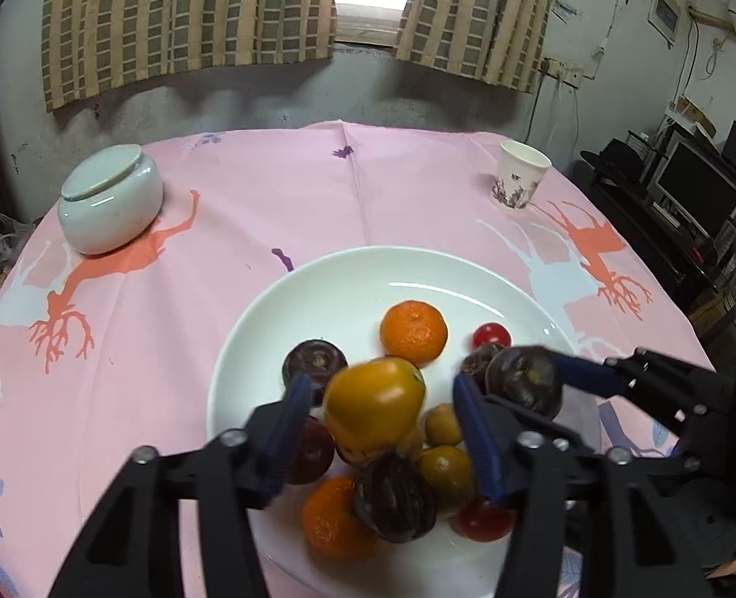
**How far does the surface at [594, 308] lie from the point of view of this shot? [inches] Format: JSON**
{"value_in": 11.1}

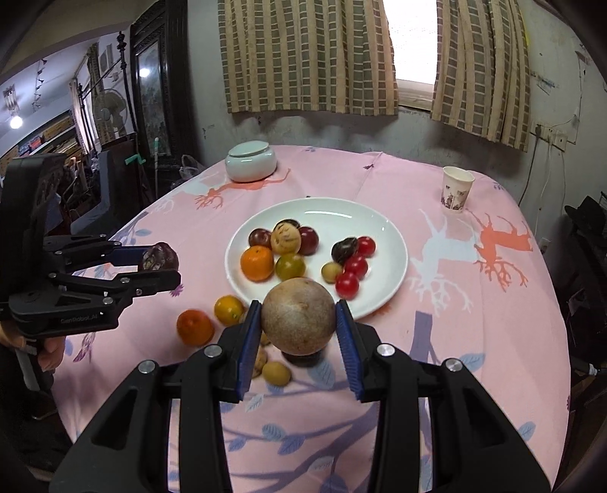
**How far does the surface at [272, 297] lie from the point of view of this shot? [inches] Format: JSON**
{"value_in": 4.4}

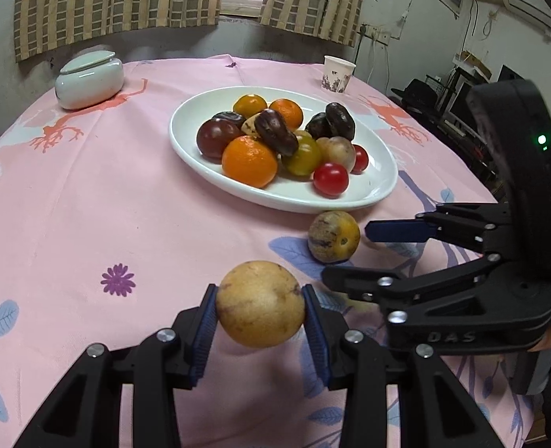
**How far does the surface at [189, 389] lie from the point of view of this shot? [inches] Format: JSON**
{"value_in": 2.5}

